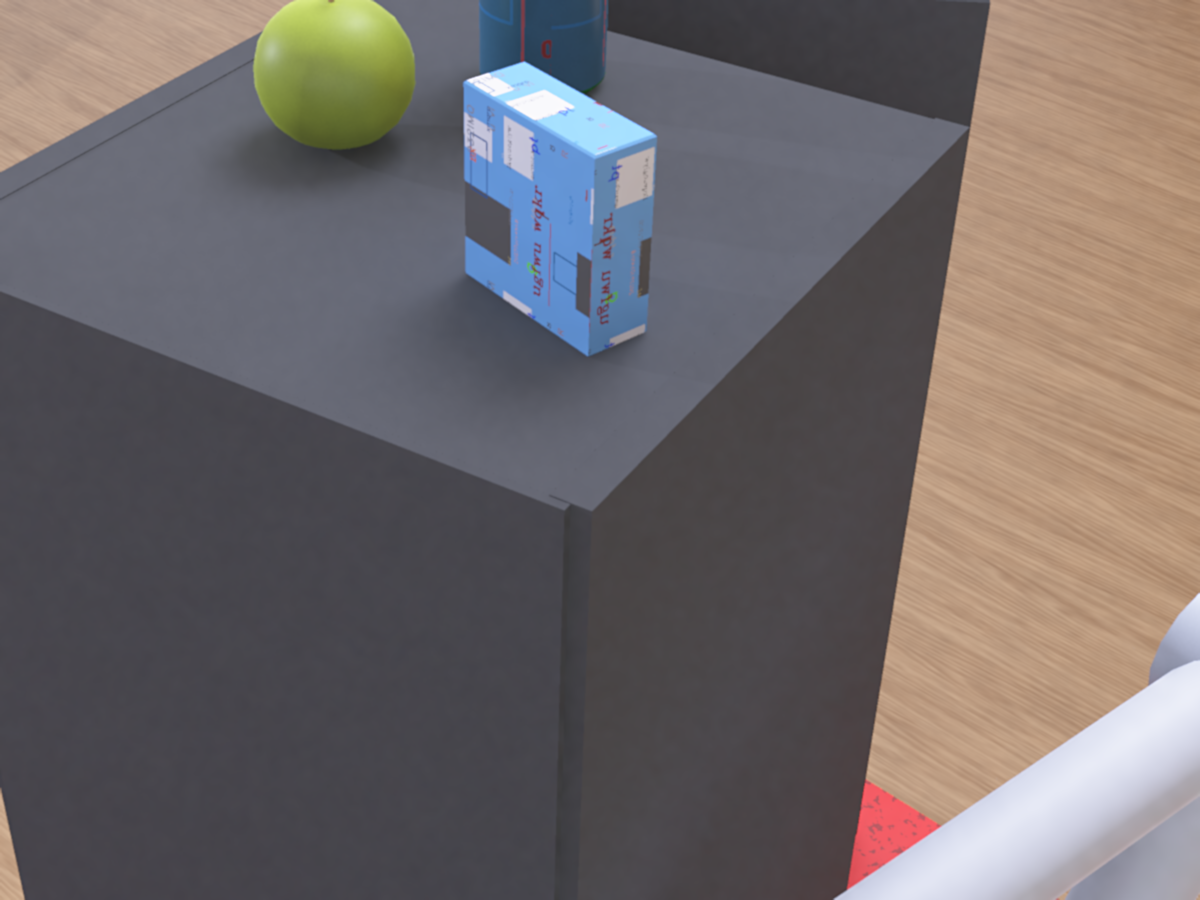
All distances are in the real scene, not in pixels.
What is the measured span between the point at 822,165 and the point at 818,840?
0.371 meters

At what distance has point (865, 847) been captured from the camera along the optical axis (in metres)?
1.219

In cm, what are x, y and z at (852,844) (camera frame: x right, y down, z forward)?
(13.6, 21.3, 103.1)

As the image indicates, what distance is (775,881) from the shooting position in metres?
0.909

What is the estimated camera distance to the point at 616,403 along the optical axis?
615mm

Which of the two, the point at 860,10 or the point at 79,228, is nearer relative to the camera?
the point at 79,228

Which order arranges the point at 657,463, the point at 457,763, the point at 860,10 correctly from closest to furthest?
1. the point at 657,463
2. the point at 457,763
3. the point at 860,10

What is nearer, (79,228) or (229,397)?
(229,397)

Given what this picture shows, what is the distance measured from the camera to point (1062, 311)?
9.537 feet

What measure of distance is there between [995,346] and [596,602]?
231.0cm

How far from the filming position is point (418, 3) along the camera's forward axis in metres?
0.868

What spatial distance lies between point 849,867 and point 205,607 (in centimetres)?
48.1

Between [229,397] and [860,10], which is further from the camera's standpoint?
[860,10]

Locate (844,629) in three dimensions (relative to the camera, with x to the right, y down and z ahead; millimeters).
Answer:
(111, 82, 869)

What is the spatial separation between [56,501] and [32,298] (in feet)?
0.286

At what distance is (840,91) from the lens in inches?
36.32

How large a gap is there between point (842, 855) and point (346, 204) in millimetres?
486

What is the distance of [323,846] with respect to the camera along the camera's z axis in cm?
73.0

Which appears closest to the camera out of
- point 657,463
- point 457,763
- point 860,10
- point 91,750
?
point 657,463

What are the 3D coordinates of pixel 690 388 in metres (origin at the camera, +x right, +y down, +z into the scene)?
(0.029, -0.020, 0.622)

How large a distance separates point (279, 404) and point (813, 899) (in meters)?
0.501

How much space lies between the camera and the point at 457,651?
0.629 metres

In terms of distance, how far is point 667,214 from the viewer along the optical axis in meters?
0.717
